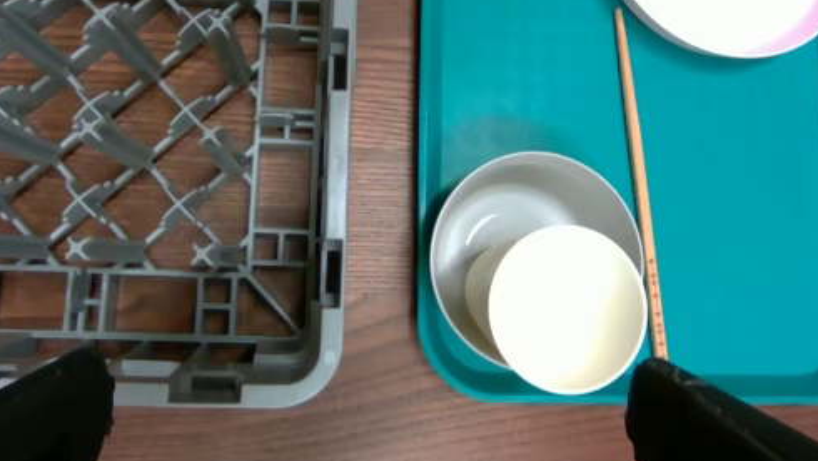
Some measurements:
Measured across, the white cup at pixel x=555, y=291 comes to 3 inches.
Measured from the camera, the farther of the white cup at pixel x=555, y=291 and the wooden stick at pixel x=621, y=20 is the wooden stick.
